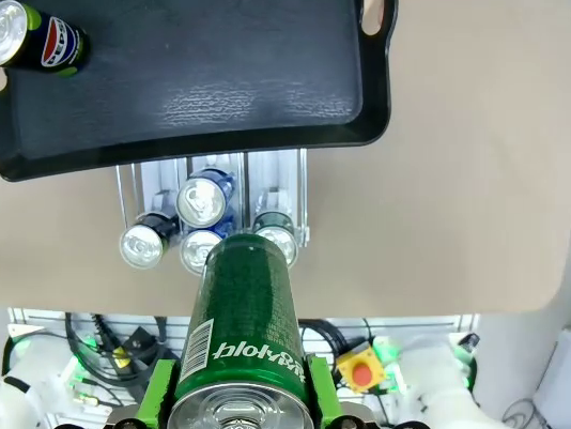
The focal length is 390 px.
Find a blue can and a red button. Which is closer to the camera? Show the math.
Blue can: at (204, 194), depth ≈ 38.4 cm
Red button: at (361, 374), depth ≈ 66.4 cm
Comparison: 38.4 < 66.4
Closer to the camera: blue can
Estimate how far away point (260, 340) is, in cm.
12.6
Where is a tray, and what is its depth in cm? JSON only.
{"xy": [200, 71], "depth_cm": 32.4}
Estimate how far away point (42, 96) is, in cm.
33.3
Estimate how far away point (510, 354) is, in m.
1.616
